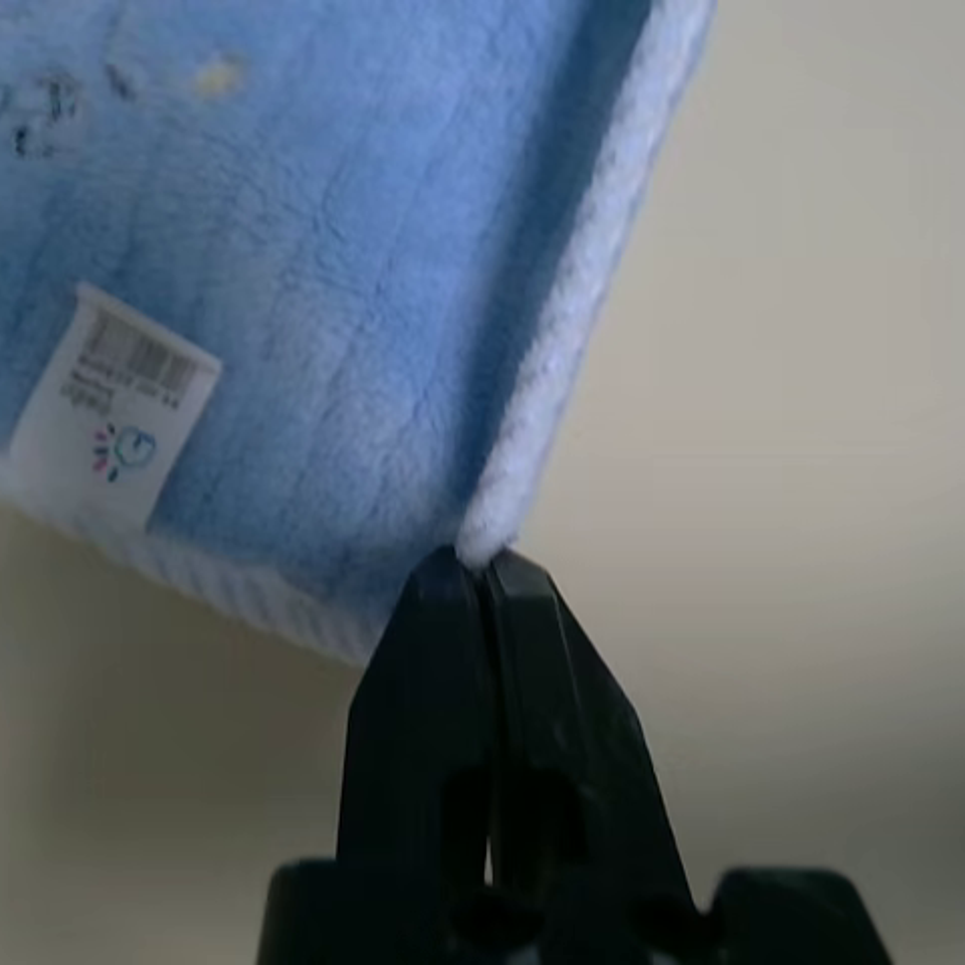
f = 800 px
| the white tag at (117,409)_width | 2.2 cm |
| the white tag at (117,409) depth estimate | 11.5 cm |
